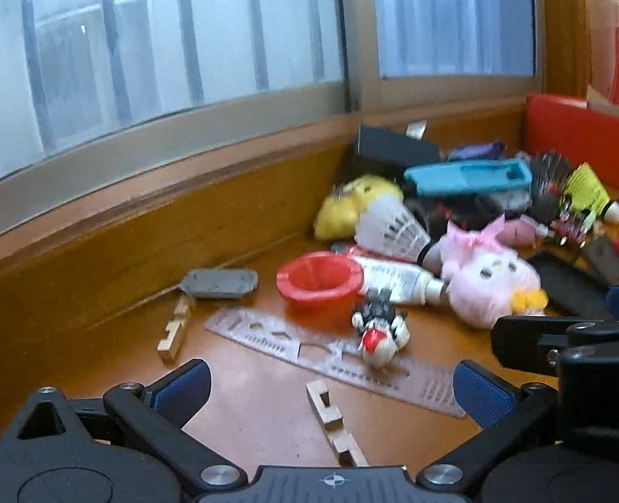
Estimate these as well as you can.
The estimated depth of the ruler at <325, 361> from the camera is 24 cm.
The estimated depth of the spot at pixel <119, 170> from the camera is 40 cm.
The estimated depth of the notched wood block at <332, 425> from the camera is 19 cm.
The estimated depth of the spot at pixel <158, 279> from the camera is 33 cm.
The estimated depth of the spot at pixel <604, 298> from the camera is 25 cm.
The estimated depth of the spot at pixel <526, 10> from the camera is 77 cm.
